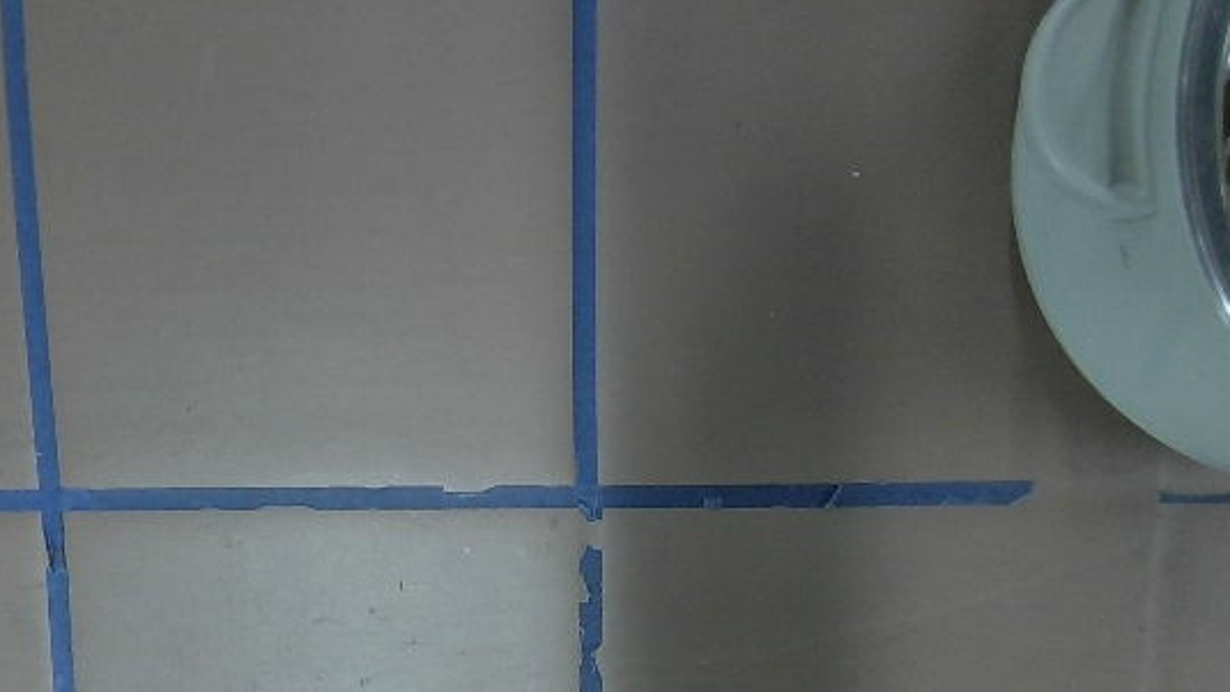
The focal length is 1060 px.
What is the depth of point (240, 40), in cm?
43.7
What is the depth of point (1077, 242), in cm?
36.6
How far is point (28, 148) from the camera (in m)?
0.449
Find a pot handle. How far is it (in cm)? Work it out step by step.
Pixel: (1088, 60)
Opposite edges: (1023, 69), (1151, 88)
Apparent size = sqrt((1151 - 1023)**2 + (88 - 69)**2) = 129 px
Real size ~ 4.0 cm
Depth = focal length * real size / apparent size = 1060 * 4.0 / 129 = 32.9 cm
